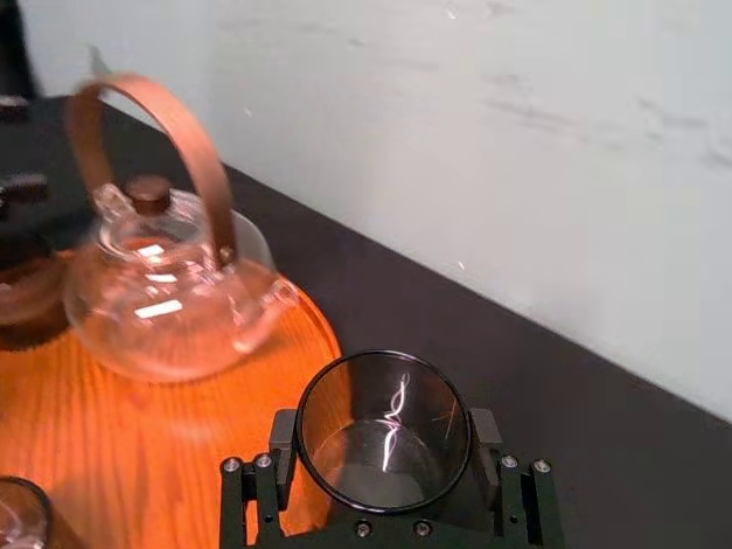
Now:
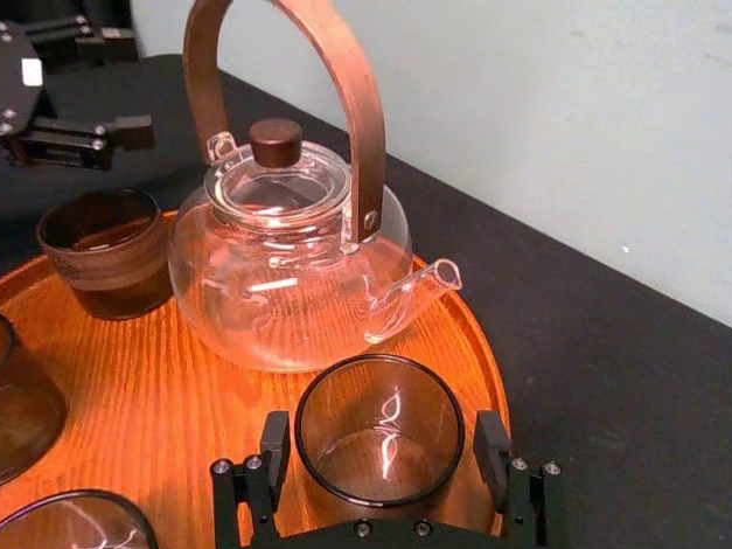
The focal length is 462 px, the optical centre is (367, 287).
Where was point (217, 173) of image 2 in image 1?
[104, 219]
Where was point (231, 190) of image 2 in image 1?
[115, 236]
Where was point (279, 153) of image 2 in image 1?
[152, 205]
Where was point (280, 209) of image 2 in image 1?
[158, 248]
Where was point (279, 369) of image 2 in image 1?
[168, 380]
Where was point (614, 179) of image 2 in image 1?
[442, 208]
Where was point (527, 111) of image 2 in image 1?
[375, 155]
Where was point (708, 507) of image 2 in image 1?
hidden
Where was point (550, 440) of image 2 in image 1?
hidden
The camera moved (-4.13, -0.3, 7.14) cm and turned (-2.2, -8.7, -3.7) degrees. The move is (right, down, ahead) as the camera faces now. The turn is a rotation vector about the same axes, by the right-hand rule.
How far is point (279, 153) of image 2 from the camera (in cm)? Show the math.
In image 1: (152, 205)
Lens distortion: small
Corrected for the turn = (152, 205) rotated by (2.2, 8.7, 3.7) degrees = (237, 181)
Disparity in x = 237 - 279 = -42 px
Pixels from centre = 237 - 367 = -130 px
Depth = (focal length * move right - pixels from centre * move ahead) / disparity = (462 * (-4.13) - (-130) * 7.14) / (-42) = (-1908.06 - (-928.2)) / (-42) = -979.86 / (-42) = 23.3 cm
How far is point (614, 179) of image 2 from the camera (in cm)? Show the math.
In image 1: (442, 208)
Lens distortion: small
Corrected for the turn = (442, 208) rotated by (2.2, 8.7, 3.7) degrees = (523, 194)
Disparity in x = 523 - 614 = -91 px
Pixels from centre = 523 - 367 = 156 px
Depth = (focal length * move right - pixels from centre * move ahead) / disparity = (462 * (-4.13) - 156 * 7.14) / (-91) = (-1908.06 - 1113.84) / (-91) = -3021.9 / (-91) = 33.2 cm
